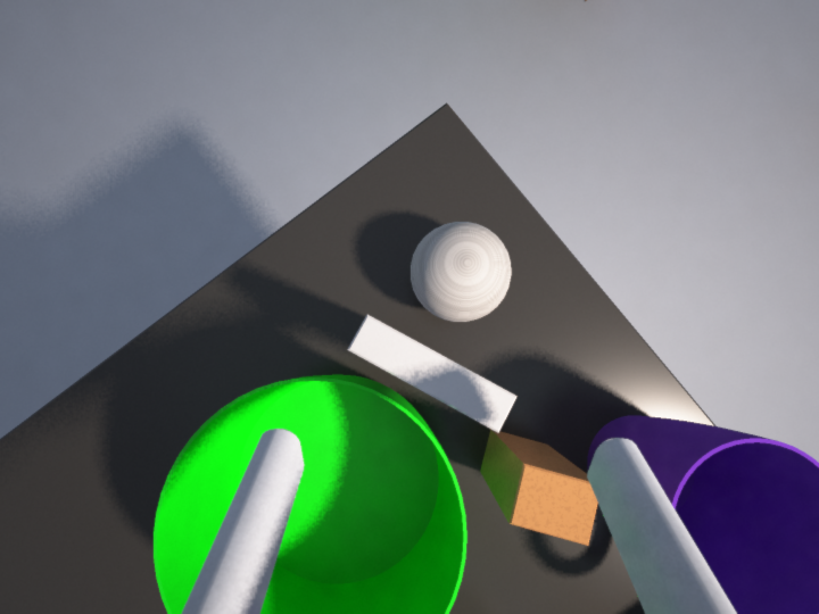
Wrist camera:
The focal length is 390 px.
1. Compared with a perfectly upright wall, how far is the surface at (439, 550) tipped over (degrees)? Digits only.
4
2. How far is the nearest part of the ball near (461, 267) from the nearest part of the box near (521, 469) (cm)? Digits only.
6.8
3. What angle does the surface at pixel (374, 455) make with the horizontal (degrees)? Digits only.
0
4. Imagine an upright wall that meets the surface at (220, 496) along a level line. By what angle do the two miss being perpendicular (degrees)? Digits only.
85
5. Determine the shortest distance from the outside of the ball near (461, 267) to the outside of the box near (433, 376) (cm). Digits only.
1.9
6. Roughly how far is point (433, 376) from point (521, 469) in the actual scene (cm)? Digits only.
6.6
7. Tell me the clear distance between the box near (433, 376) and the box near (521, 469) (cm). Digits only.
2.6
